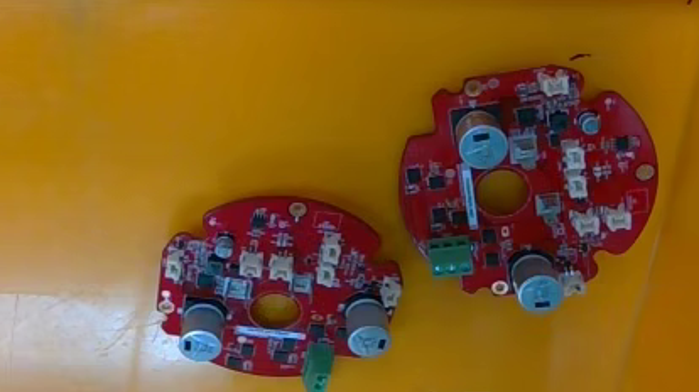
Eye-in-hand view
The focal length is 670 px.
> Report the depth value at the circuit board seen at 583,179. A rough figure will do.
~0.23 metres
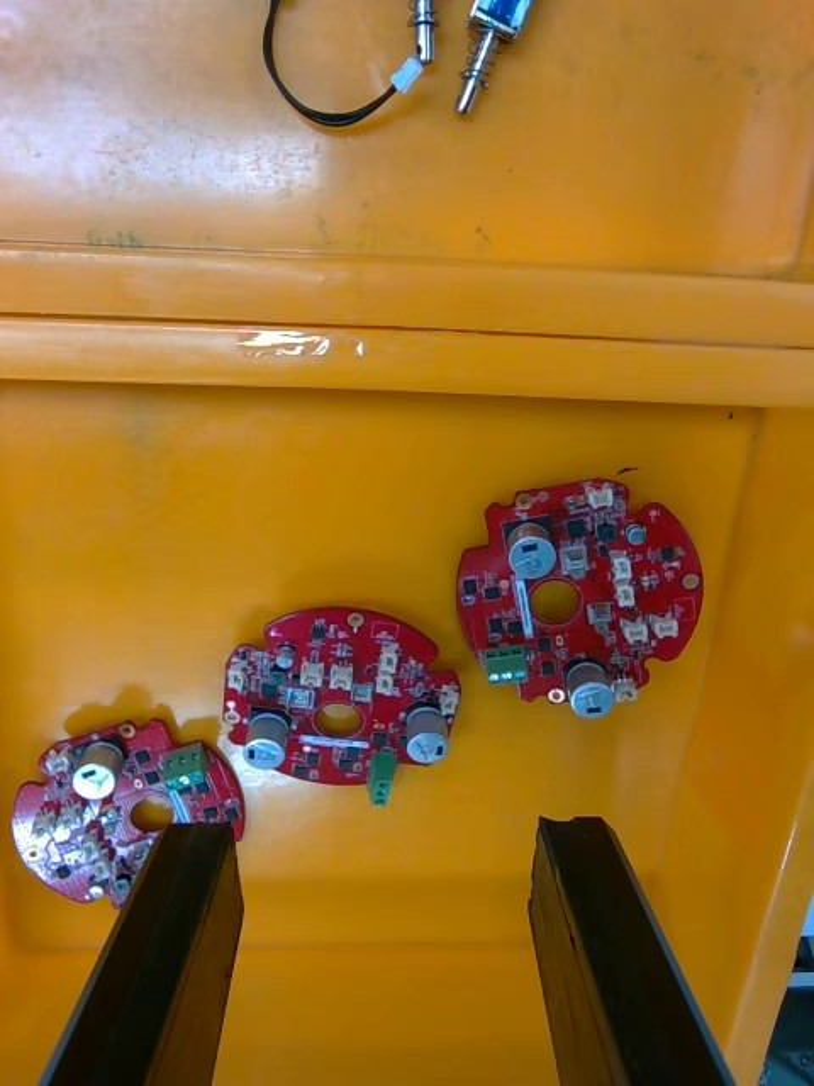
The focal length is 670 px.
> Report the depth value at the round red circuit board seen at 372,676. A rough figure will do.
~0.25 metres
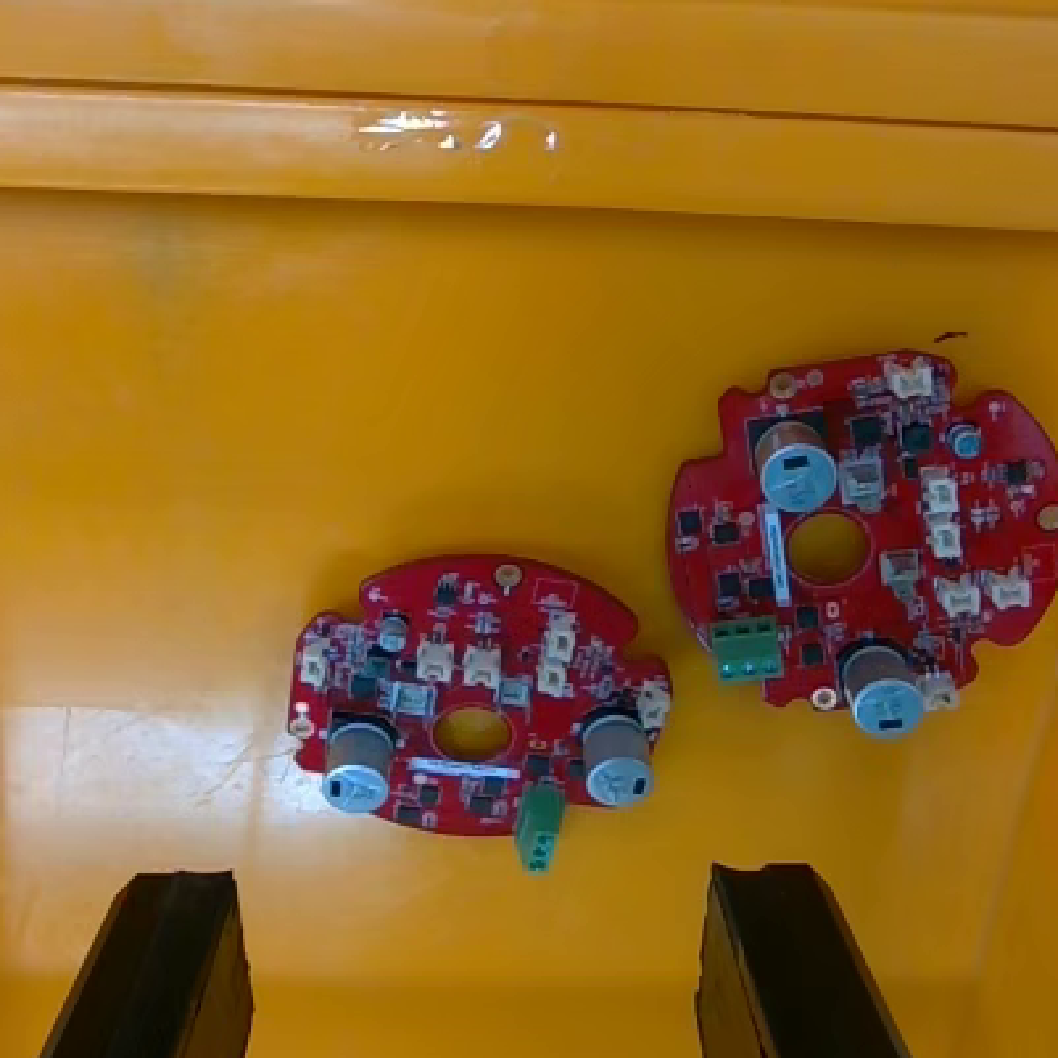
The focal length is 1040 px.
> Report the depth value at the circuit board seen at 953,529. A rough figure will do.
~0.23 metres
